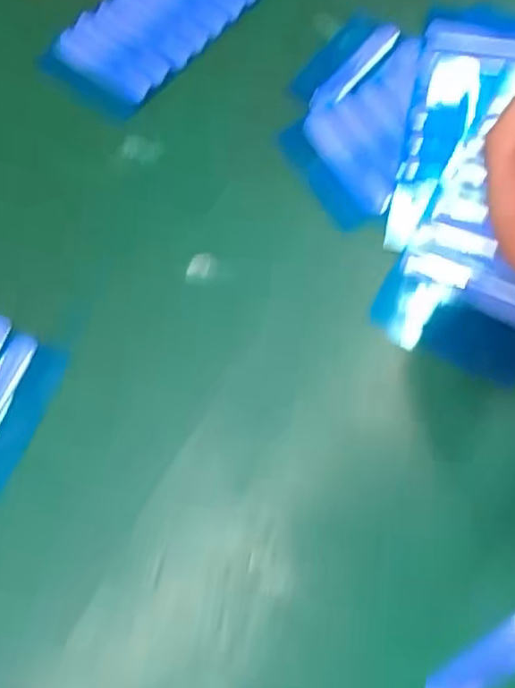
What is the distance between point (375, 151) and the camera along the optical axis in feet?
0.862

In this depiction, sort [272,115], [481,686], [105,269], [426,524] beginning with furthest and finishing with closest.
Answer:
[272,115]
[105,269]
[426,524]
[481,686]

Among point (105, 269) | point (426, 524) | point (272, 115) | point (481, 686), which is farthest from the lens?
point (272, 115)

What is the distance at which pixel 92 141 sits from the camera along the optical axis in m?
0.275

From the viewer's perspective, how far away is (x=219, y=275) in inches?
9.90

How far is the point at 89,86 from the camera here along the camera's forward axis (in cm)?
28.6

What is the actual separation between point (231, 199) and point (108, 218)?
0.157 feet

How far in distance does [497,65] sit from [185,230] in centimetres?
14.9

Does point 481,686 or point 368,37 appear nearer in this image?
point 481,686

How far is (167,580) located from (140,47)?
21.6cm

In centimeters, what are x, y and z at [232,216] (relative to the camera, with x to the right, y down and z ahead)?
(-1.0, -4.8, 25.7)

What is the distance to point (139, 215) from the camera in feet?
0.858

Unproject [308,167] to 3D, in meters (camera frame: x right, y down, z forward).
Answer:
(0.020, -0.068, 0.264)

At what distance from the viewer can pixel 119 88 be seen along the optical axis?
0.285m

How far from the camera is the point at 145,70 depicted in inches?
11.32

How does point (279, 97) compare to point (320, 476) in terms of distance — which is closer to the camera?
point (320, 476)

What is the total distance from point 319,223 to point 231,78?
8.0 centimetres

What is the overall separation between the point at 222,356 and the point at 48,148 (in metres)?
0.113

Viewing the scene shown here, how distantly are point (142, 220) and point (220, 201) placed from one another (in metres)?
0.030

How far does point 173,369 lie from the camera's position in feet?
0.789

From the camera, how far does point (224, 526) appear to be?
0.740 feet

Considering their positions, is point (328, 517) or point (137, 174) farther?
point (137, 174)

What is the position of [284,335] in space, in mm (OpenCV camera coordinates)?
(10, -3, 243)
